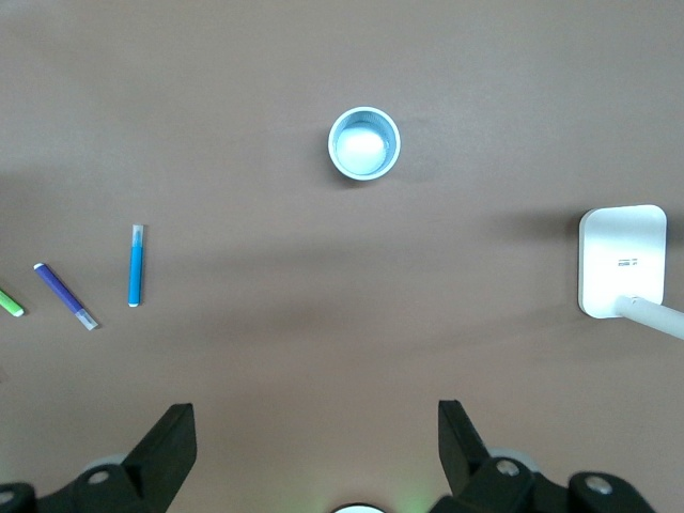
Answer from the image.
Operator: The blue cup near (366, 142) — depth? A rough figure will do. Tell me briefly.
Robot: Roughly 0.60 m.
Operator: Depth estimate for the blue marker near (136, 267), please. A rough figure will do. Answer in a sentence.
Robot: It's about 0.64 m away.
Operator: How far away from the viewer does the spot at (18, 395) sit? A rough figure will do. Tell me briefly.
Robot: Roughly 0.70 m.
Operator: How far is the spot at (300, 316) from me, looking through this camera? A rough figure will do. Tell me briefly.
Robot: 0.66 m or so.
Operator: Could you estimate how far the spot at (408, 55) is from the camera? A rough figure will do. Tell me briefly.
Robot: About 0.59 m.
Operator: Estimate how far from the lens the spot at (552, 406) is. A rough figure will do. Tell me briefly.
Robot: Close to 0.67 m.
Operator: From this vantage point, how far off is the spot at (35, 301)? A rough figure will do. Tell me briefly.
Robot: Estimated at 0.67 m.
